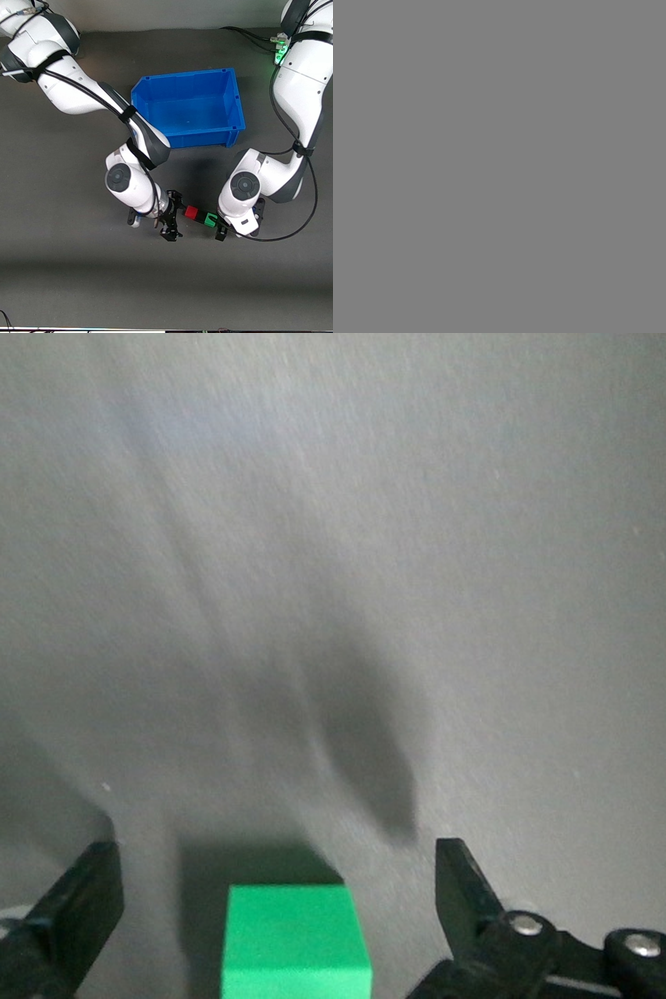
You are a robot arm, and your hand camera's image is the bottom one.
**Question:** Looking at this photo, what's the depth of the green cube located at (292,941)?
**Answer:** Close to 134 mm.

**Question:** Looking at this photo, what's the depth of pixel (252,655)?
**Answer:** Close to 146 mm.

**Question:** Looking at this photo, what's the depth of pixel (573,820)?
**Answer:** Close to 171 mm.

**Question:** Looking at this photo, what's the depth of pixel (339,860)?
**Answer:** Close to 161 mm.

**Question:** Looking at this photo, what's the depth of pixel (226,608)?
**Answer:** Close to 143 mm.

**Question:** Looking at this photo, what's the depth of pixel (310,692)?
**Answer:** Close to 151 mm.

